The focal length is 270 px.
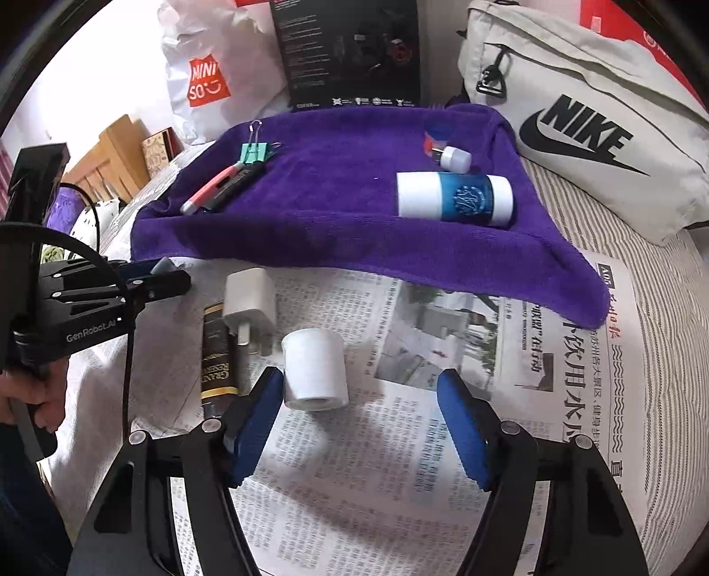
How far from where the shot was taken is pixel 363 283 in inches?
6.47

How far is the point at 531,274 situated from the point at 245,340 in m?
0.16

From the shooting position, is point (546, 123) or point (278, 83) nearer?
point (546, 123)

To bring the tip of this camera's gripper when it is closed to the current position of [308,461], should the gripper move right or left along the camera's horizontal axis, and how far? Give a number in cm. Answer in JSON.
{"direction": "left", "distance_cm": 2.5}

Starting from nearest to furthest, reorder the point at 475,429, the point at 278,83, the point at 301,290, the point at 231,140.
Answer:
the point at 475,429 → the point at 301,290 → the point at 231,140 → the point at 278,83

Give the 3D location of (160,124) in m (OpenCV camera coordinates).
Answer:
(-0.608, -0.537, 0.528)

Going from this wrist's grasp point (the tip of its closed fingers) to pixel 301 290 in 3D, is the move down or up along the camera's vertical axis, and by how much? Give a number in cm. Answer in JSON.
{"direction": "up", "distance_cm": 4.3}

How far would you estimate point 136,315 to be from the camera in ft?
0.40

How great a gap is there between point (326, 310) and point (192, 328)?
0.10m

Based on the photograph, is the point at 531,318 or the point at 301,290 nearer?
the point at 531,318

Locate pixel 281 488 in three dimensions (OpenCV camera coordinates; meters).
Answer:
(-0.036, 0.087, 0.101)

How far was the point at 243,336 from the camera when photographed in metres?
0.13

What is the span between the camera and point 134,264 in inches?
6.18

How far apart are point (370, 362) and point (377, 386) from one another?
1.4 centimetres

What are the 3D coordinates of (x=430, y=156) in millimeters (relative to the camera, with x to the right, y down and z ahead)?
(68, -139, 229)

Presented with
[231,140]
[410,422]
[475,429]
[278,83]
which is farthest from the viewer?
[278,83]

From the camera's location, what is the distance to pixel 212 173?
0.855ft

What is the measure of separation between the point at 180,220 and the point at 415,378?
0.20 metres

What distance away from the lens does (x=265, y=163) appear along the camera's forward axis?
24.7cm

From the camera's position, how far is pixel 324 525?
0.294 ft

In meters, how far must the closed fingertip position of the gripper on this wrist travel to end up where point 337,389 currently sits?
0.02

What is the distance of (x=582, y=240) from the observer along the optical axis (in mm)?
166

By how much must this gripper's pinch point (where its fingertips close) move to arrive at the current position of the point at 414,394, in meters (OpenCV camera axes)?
(0.025, 0.008, -0.005)

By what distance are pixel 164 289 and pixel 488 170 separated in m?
0.28

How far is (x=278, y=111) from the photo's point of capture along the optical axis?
0.36m

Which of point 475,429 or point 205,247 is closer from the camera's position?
point 475,429

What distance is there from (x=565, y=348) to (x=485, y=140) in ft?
0.70
